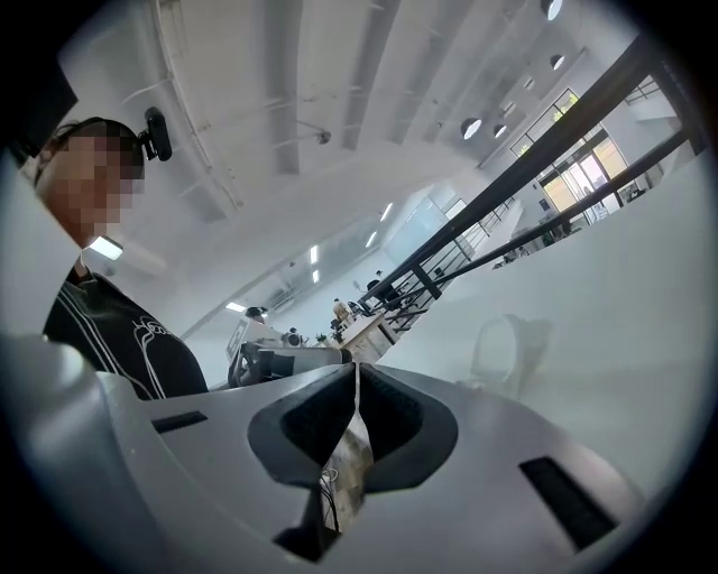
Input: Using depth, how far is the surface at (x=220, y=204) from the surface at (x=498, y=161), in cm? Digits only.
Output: 784.4
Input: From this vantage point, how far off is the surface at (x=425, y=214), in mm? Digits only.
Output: 5271
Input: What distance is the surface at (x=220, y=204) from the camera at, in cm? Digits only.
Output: 211.6
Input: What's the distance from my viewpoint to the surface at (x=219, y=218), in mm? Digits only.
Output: 2389
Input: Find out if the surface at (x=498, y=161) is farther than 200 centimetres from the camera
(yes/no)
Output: yes
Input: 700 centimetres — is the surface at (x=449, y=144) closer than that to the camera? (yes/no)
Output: yes
